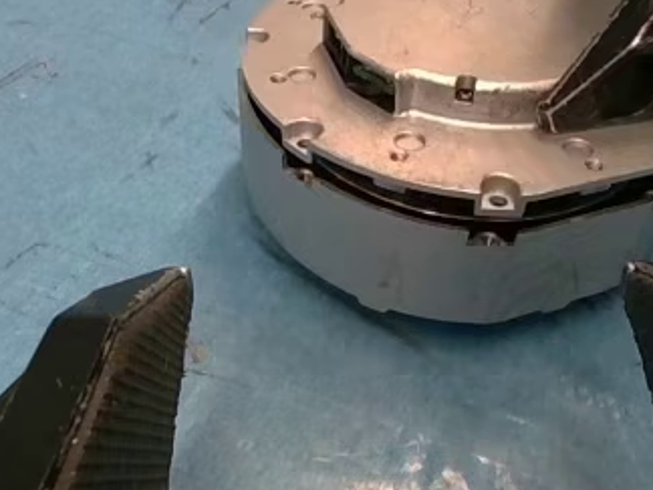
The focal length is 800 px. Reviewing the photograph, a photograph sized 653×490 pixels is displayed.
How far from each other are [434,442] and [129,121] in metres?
0.111

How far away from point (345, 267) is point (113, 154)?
2.90 inches

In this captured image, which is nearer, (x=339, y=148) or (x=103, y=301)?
(x=103, y=301)

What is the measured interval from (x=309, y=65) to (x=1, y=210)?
7.6 cm

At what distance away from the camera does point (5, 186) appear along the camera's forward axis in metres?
0.181

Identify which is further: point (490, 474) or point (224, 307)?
point (224, 307)

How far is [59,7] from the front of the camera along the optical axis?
0.769ft

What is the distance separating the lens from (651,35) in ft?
0.412

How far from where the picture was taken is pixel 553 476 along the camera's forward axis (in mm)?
135

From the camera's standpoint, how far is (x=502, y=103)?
0.444ft

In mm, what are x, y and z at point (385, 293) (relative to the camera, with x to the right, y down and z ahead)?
(11, 9, 146)

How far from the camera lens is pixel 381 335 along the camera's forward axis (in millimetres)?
155

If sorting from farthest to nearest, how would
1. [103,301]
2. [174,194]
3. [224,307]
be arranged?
[174,194]
[224,307]
[103,301]

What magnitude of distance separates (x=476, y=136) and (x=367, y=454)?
0.189 ft

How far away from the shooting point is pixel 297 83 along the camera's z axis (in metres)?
0.149

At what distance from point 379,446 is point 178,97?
0.110 metres

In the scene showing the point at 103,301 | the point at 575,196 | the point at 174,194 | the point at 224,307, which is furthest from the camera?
the point at 174,194

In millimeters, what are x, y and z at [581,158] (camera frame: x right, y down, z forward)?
(42, -14, 131)

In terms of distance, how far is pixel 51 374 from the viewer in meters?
0.076

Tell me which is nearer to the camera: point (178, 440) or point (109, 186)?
point (178, 440)

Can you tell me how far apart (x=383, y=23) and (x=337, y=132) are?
0.088 feet

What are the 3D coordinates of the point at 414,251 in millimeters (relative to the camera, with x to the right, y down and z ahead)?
(15, 1, 136)

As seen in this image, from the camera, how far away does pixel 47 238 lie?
0.170 metres
